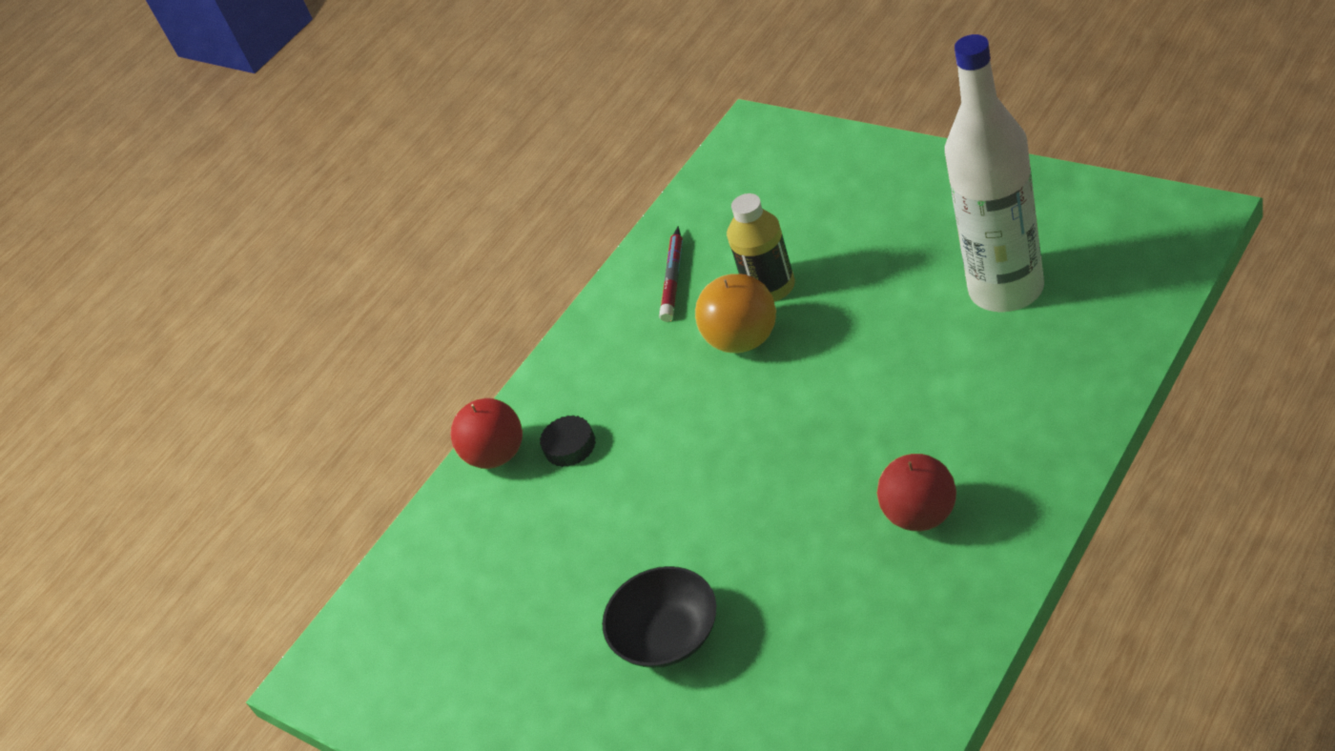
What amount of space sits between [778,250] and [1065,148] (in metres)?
1.45

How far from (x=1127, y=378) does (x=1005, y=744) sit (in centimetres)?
82.2

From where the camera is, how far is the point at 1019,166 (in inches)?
58.16

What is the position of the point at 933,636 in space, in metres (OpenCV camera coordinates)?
(0.227, 0.223, 1.366)

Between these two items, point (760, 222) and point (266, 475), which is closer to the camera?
point (760, 222)

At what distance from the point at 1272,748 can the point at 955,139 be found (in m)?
1.04

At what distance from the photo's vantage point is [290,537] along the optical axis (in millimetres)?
2761

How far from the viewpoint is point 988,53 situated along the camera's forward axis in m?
1.41

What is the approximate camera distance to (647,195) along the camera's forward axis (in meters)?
3.15

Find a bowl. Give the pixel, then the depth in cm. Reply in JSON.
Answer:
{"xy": [659, 617], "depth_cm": 144.7}

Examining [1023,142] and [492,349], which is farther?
[492,349]

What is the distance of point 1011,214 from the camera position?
150.8 centimetres

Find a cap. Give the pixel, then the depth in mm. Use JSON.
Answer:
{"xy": [567, 440], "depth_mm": 1608}

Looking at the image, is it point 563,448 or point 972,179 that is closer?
point 972,179

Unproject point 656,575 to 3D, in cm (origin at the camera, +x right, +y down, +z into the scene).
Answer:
(-1.0, 18.2, 145.4)

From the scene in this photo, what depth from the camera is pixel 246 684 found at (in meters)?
2.56

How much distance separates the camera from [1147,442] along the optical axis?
2.44 metres

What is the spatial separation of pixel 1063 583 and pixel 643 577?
372 millimetres

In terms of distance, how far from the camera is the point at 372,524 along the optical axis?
2732 mm
